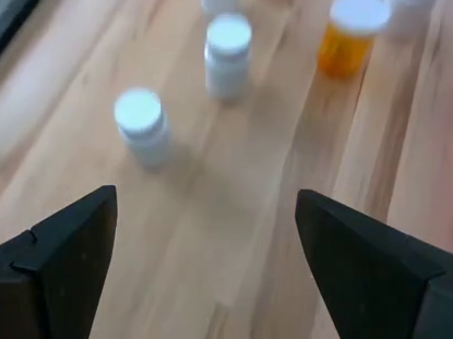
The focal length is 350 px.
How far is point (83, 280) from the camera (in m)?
0.079
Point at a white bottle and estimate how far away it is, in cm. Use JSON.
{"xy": [229, 33], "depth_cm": 27.8}
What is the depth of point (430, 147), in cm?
29.6
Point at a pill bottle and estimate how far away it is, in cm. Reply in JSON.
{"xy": [360, 11], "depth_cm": 28.0}
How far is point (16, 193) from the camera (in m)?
0.317
